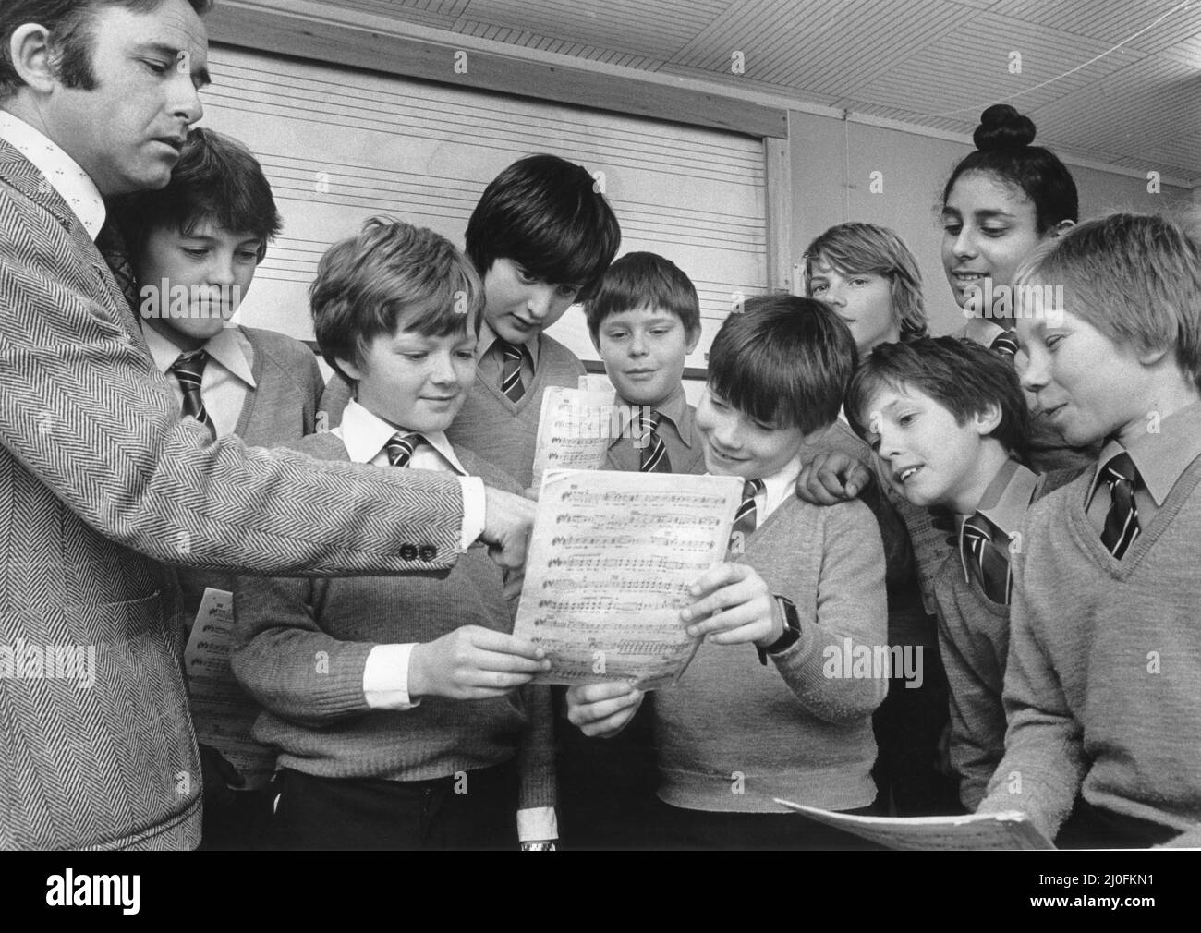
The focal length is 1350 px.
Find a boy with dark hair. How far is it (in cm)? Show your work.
Pixel: (214, 355)
Edge pixels: (200, 128), (243, 844)
Apparent size = sqrt((243 - 200)^2 + (844 - 128)^2) = 717 px
Physical size: about 88.6 cm
Depth = focal length * physical size / apparent size = 1350 * 88.6 / 717 = 166.8 cm
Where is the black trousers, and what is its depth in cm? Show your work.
Pixel: (397, 813)
Edge pixels: (272, 816), (515, 811)
Apparent size = sqrt((515 - 272)^2 + (816 - 811)^2) = 243 px
Physical size: about 27.1 cm
Depth = focal length * physical size / apparent size = 1350 * 27.1 / 243 = 150.6 cm
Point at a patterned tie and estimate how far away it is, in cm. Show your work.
Pixel: (1121, 504)
Edge pixels: (1120, 560), (1123, 451)
Apparent size = sqrt((1123 - 1120)^2 + (560 - 451)^2) = 109 px
Physical size: about 11.7 cm
Depth = focal length * physical size / apparent size = 1350 * 11.7 / 109 = 144.9 cm
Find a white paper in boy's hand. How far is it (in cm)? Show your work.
Pixel: (935, 829)
Edge pixels: (776, 800), (1049, 841)
Apparent size = sqrt((1049 - 776)^2 + (841 - 800)^2) = 276 px
Physical size: about 24.9 cm
Depth = focal length * physical size / apparent size = 1350 * 24.9 / 276 = 121.8 cm
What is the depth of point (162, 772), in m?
1.32
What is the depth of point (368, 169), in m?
2.17
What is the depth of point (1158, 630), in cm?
138.7
